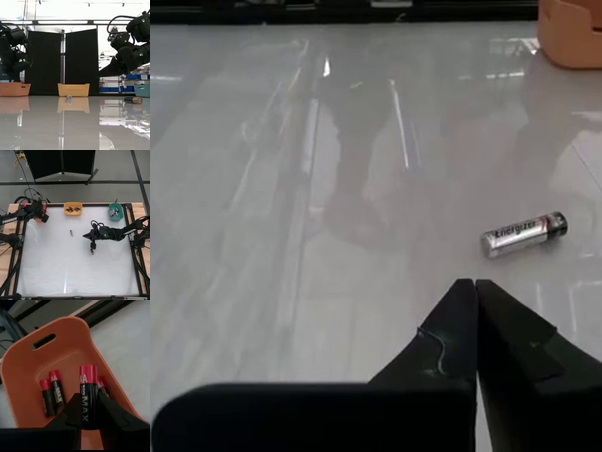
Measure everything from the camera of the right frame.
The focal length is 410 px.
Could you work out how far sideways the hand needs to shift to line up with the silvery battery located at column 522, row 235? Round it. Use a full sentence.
Laterally, the silvery battery located at column 522, row 235 lies away from the gripper tips by 4 centimetres to the right.

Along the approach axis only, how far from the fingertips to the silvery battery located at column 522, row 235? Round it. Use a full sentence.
In the pointing direction, the distance still to close between the jaws and the silvery battery located at column 522, row 235 is 11 centimetres.

